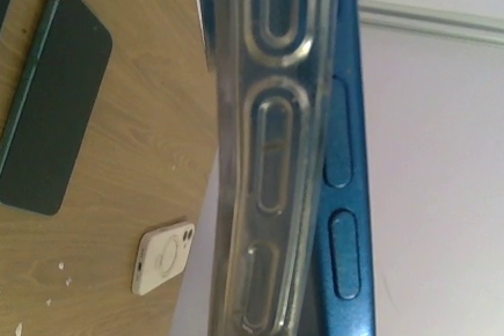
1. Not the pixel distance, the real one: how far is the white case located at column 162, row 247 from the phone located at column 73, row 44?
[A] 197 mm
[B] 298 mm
B
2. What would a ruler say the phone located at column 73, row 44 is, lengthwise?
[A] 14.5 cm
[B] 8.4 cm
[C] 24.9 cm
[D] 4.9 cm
A
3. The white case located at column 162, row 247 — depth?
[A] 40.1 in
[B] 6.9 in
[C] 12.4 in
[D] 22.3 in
D
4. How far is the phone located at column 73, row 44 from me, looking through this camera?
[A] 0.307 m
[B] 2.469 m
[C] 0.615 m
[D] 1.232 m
A
